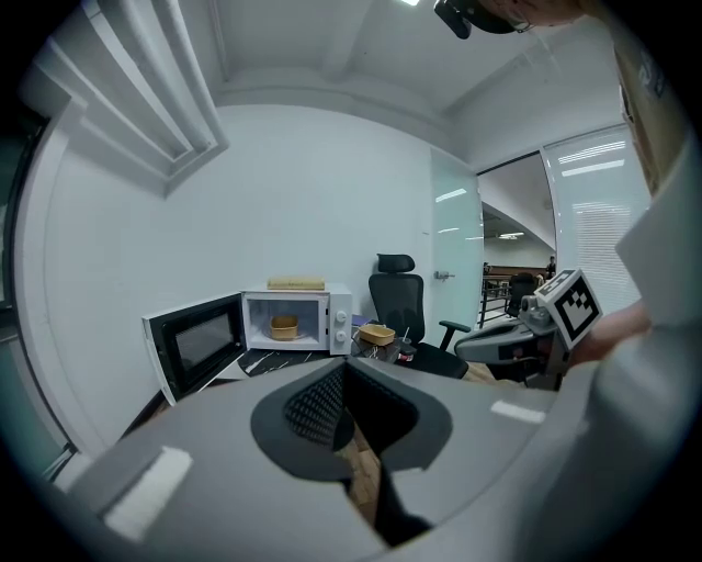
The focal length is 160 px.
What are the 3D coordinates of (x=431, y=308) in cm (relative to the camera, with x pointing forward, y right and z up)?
(157.7, 85.5, -31.9)

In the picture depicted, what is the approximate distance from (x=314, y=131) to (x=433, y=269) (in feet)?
5.579

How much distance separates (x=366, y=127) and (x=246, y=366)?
6.568 feet

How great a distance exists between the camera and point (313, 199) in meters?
1.171

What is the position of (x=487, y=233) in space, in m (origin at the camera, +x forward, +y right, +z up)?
(3.114, 3.238, 1.040)

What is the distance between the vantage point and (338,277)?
4.189ft

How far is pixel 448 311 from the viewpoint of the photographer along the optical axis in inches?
65.03

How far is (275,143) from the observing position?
1.042 m

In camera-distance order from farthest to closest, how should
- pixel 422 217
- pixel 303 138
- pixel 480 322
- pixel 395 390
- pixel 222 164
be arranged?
pixel 480 322, pixel 422 217, pixel 303 138, pixel 222 164, pixel 395 390

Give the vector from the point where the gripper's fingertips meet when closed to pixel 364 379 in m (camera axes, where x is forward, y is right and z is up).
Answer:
(-0.025, 0.001, -0.004)

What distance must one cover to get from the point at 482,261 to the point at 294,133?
8.164 ft

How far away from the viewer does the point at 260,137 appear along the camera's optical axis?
0.999 metres

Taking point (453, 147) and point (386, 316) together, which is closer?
point (386, 316)

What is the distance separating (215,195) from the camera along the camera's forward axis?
3.118 feet

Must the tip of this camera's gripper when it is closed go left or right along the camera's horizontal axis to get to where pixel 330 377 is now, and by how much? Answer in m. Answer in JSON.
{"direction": "left", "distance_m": 0.018}

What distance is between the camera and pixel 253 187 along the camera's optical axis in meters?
1.031

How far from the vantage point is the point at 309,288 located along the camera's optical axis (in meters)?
0.617

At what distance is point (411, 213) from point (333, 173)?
79.4 cm

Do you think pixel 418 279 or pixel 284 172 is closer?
pixel 284 172

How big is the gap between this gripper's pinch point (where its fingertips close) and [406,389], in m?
0.049

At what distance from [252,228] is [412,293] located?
1332 millimetres

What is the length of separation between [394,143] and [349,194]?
32.58 inches

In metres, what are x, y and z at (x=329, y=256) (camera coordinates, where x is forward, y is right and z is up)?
(1.245, -0.142, 0.165)

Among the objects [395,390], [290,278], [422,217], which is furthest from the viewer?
[422,217]

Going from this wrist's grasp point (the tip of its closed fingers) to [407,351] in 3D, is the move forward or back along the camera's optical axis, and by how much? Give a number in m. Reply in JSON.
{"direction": "forward", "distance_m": 0.626}

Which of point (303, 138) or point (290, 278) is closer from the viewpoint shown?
point (290, 278)

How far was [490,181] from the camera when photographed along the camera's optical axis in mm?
2154
